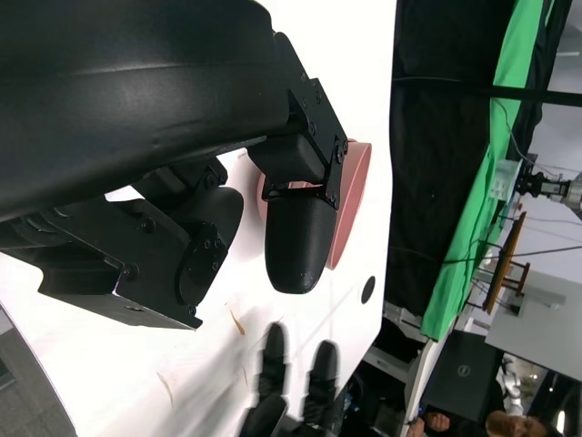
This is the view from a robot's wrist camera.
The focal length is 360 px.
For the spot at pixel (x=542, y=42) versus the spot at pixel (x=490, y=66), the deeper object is the spot at pixel (x=542, y=42).
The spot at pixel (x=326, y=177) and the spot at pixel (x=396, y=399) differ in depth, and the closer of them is the spot at pixel (x=326, y=177).
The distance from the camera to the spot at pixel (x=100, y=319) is 25 centimeters.
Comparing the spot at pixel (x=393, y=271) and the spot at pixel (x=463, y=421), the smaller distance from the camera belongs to the spot at pixel (x=393, y=271).
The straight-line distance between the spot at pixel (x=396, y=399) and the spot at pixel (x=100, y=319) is 156 centimeters.
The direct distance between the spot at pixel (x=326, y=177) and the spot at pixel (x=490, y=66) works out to 84 centimeters.
